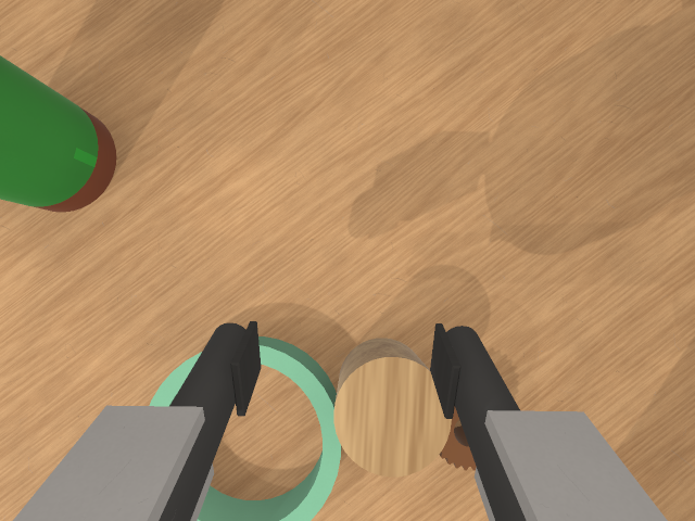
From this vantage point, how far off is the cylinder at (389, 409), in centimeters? 14.6 centimeters
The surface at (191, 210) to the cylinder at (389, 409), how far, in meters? 0.144 meters
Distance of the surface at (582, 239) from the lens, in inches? 7.8 inches
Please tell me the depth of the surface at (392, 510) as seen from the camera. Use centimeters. 19.2 centimeters
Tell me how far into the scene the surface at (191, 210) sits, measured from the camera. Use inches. 8.0 inches
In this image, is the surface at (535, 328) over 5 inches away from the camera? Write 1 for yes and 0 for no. 1
